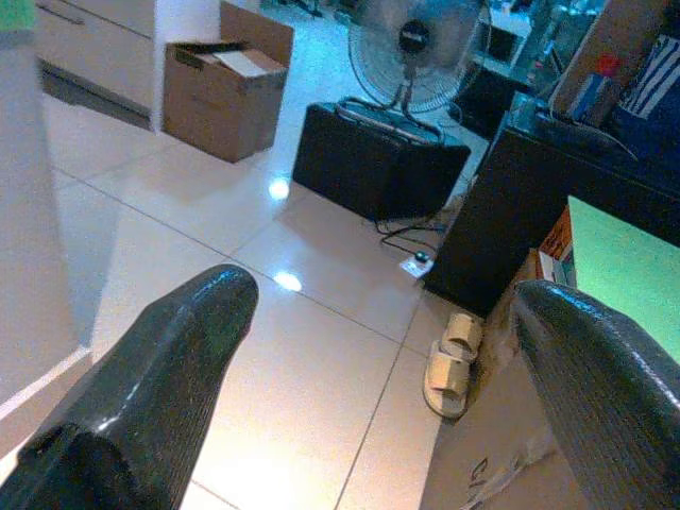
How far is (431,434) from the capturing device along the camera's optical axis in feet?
2.988

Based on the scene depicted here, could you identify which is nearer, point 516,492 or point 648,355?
point 648,355

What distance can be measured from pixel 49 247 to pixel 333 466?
60.6 cm

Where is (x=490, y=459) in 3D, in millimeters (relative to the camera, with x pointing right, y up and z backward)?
(202, -280, -593)

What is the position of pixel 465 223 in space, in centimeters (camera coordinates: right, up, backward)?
(30.7, 8.4, -108.3)

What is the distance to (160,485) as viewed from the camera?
0.066m

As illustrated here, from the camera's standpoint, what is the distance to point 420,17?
3.966 feet

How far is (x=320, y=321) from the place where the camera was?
3.448ft

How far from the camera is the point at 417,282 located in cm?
126.1

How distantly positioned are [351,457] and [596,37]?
1170mm

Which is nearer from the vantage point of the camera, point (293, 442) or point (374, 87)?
point (293, 442)

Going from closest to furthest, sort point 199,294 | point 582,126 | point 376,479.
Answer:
point 199,294
point 376,479
point 582,126

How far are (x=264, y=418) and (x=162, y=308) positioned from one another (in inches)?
32.69

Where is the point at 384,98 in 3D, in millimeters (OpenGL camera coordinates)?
(133, 524, -1418)

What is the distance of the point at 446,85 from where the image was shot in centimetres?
130.9

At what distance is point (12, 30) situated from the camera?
43.0 cm

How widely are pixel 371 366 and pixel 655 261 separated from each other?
596mm

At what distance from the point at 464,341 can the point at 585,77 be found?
0.774m

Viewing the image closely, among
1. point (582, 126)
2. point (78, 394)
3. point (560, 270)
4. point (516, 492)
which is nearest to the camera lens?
point (78, 394)

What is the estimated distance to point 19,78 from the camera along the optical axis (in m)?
0.460

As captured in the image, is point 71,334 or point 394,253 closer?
point 71,334

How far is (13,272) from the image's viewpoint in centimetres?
56.3

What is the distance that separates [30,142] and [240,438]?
586 mm
